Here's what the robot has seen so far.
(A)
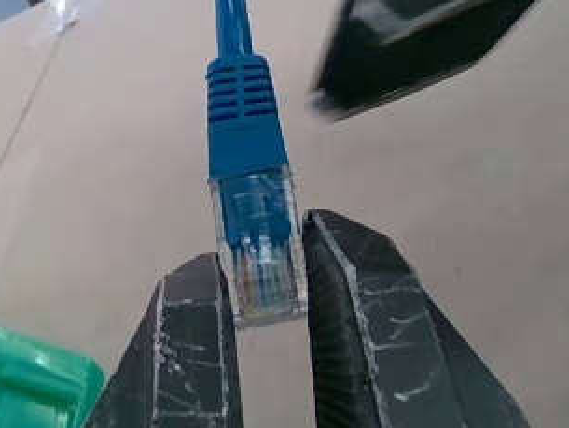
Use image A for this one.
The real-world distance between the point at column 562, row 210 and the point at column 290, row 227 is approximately 13 centimeters.
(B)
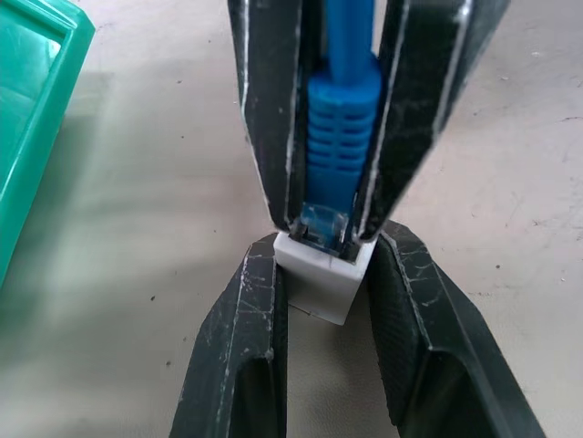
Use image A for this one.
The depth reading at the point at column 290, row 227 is 10 centimeters.
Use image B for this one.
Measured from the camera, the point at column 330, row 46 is 5 centimeters away.
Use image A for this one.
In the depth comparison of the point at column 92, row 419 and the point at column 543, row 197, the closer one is the point at column 92, row 419.
